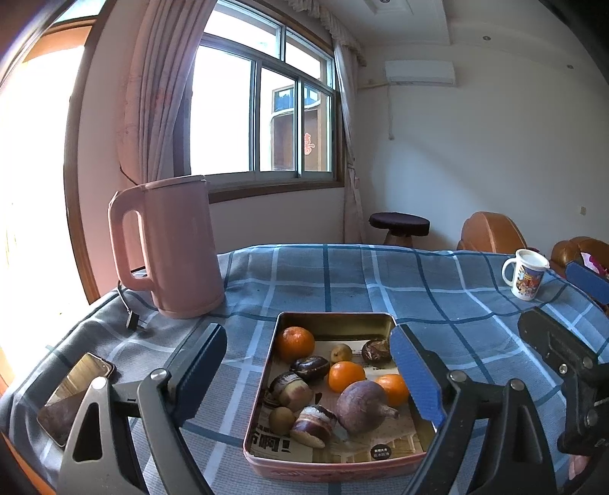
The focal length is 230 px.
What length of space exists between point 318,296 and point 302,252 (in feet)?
0.377

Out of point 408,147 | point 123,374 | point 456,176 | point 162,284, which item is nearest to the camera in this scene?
point 123,374

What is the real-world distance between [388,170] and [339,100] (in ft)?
3.162

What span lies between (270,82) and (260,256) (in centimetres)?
162.7

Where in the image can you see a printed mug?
[526, 277]

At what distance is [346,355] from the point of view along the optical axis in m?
0.259

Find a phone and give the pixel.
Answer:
(74, 396)

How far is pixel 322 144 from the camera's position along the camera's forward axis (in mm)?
2211

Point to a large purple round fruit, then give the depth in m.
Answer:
(362, 406), 0.161 m

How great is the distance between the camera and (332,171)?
7.625ft

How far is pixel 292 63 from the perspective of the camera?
1.537 metres

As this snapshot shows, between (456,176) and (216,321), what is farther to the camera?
(456,176)

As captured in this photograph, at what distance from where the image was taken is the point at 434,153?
6.738ft

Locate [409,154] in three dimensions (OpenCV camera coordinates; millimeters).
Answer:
(1141, -1191, 2214)

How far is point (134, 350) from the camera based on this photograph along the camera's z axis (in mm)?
254

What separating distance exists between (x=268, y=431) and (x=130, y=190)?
1.167 ft

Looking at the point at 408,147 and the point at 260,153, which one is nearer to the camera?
the point at 260,153

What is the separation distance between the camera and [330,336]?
1.006 ft

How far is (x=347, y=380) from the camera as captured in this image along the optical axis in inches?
8.43

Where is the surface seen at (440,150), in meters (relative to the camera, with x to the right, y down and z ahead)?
(1.436, -1.195, 2.002)

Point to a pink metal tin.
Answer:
[327, 466]

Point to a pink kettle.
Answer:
[171,248]
